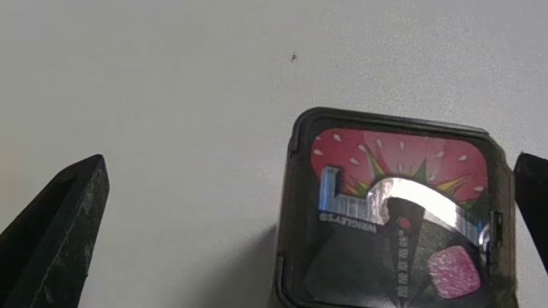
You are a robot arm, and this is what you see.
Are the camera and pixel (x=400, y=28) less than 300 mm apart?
Yes
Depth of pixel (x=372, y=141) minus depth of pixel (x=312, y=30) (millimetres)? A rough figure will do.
-104 mm
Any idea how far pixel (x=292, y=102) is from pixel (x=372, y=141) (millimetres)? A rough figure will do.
95 mm
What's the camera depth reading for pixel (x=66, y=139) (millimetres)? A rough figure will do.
193 mm
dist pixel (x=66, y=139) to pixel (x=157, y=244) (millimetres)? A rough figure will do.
51 mm
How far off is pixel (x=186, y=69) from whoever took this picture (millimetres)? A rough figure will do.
204 mm
